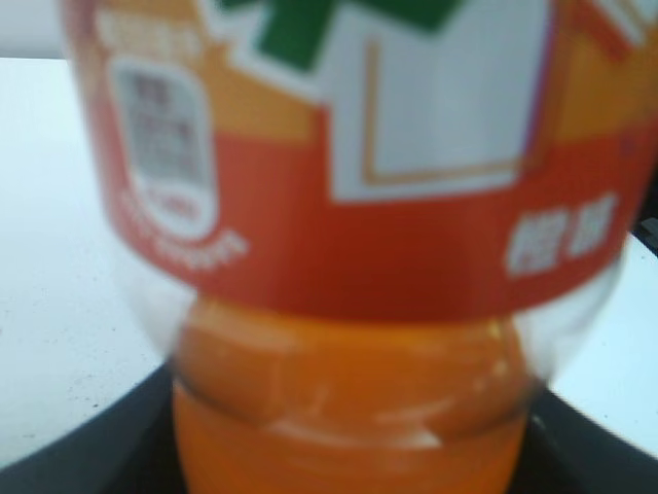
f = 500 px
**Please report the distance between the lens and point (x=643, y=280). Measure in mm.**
221

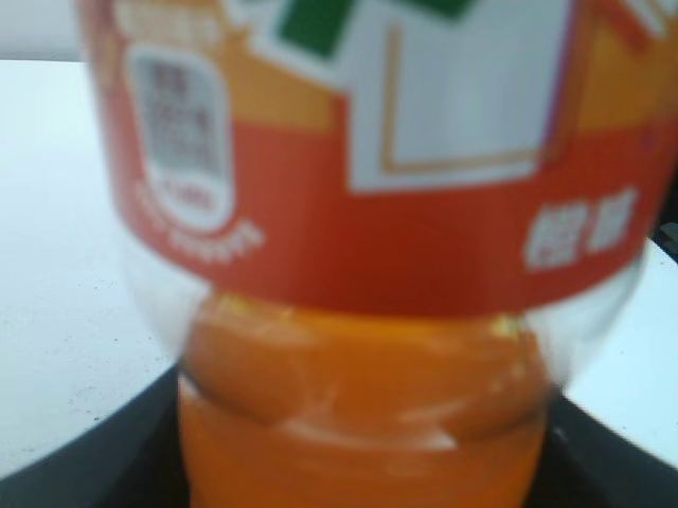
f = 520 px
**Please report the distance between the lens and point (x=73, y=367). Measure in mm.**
166

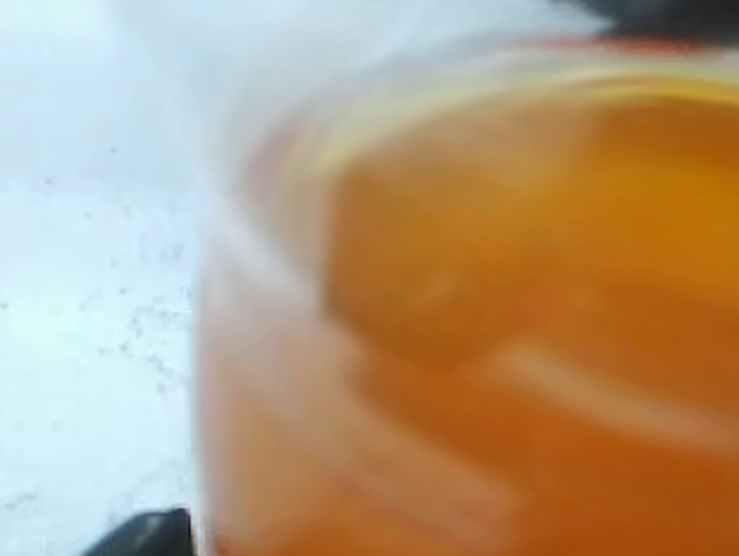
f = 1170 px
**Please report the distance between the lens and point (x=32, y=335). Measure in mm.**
169

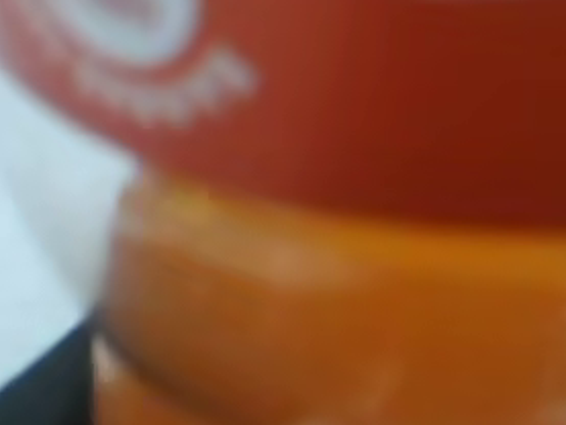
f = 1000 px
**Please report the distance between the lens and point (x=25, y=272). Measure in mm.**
193

